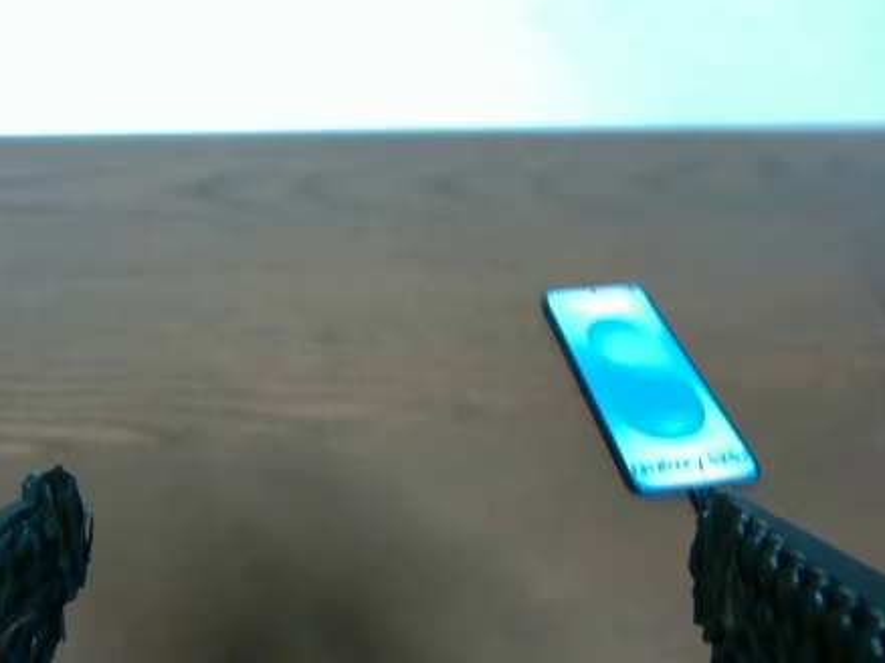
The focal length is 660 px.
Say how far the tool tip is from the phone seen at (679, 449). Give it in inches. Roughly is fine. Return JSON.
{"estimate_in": 12}
